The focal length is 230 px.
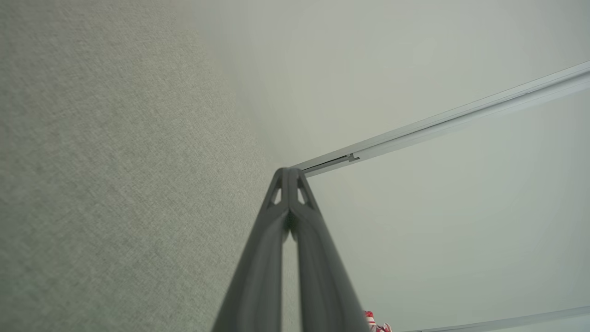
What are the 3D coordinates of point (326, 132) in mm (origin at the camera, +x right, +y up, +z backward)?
(102, 85, -713)

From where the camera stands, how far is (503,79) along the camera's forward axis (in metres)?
0.571

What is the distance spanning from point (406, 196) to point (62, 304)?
837 mm

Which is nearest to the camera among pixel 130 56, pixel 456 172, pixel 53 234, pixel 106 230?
pixel 53 234

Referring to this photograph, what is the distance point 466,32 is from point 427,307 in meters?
1.100

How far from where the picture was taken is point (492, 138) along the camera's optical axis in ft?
2.110

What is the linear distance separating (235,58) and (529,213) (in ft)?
3.416

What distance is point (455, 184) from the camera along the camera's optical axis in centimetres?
72.3

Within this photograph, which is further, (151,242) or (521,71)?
(521,71)

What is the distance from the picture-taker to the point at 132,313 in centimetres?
13.5

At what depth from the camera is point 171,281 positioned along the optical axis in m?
0.162

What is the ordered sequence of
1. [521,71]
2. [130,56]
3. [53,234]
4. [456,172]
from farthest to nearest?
[456,172] > [521,71] > [130,56] > [53,234]

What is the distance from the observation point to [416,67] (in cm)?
59.6

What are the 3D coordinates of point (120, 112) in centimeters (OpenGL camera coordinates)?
(-13.5, 3.6, -17.2)

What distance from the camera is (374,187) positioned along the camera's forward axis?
2.548ft

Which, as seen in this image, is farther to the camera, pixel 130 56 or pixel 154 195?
pixel 130 56

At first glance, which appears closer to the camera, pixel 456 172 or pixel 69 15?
pixel 69 15

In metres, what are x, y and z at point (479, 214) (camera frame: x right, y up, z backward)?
(0.630, -0.188, -0.743)

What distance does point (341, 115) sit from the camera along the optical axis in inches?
26.93

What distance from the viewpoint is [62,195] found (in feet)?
0.407

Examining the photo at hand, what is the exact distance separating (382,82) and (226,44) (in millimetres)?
459

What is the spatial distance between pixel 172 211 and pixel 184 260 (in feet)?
0.131

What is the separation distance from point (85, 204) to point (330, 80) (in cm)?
61.9
